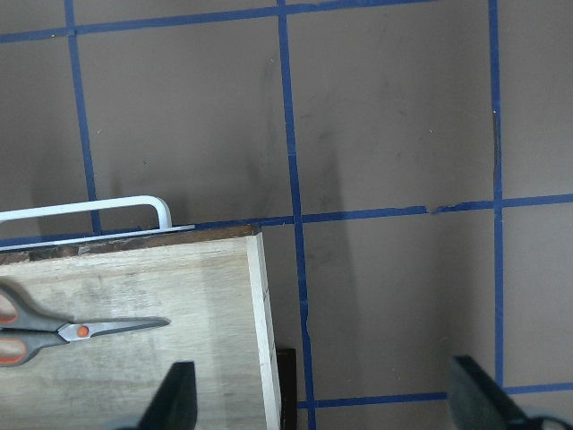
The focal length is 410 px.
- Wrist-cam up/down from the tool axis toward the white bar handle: Up.
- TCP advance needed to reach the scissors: 23.6cm.
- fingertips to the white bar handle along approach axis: 20.7cm.
